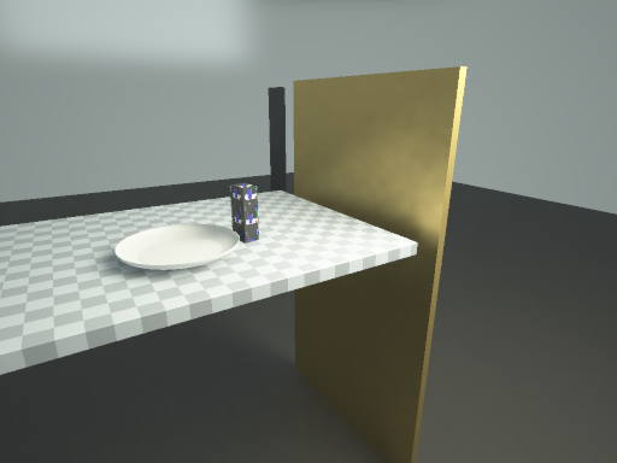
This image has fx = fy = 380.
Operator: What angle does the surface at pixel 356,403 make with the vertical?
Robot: 0°
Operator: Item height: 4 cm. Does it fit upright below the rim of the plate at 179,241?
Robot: No
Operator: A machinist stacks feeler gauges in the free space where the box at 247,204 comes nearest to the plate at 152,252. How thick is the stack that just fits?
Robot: 1 cm
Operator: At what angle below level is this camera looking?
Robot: 19°
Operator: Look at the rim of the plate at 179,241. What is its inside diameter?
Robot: 23 cm
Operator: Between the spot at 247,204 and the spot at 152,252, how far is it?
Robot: 21 cm
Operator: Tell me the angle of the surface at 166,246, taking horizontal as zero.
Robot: 1°
